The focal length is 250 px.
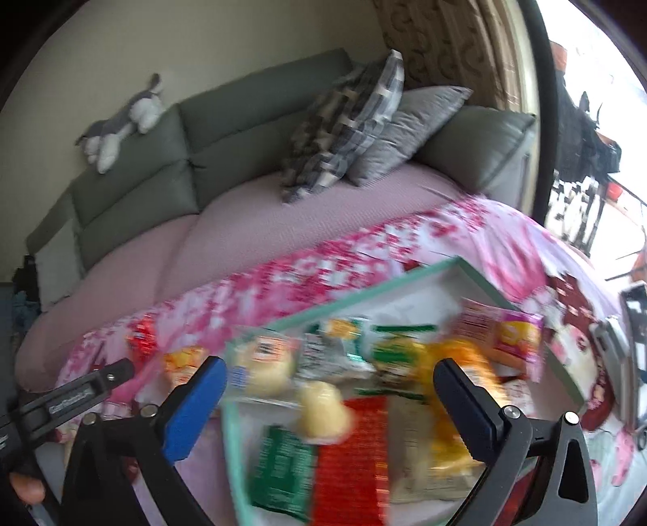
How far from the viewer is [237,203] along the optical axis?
0.648 meters

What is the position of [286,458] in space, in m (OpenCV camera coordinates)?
(-0.031, 0.131, 0.154)

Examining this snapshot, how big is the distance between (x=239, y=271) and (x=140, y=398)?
0.886 feet

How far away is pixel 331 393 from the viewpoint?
0.167 meters

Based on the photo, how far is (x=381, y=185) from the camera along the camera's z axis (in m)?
0.496

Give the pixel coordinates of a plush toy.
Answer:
(121, 126)

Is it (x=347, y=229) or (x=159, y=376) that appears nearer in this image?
(x=159, y=376)

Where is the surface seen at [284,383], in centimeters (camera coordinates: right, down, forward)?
(-3.6, 8.1, 19.4)

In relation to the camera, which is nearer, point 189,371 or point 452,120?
point 189,371

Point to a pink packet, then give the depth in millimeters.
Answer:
(506,344), 162 millimeters

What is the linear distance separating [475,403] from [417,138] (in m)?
0.588

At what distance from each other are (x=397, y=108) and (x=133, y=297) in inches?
31.33

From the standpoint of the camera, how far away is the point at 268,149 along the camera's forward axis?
2.628 ft

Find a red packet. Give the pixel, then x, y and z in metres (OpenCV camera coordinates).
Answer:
[352, 453], at (0.019, 0.130, 0.160)

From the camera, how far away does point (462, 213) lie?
378mm

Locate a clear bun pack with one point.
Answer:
(267, 364)

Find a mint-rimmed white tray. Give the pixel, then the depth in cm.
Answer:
[356, 302], 27.1 cm

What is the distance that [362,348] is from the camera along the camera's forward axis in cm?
21.7

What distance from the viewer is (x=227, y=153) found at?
0.799 metres

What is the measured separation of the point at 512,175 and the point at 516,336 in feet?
1.675

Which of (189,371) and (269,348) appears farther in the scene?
(189,371)

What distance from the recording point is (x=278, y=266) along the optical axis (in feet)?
1.281
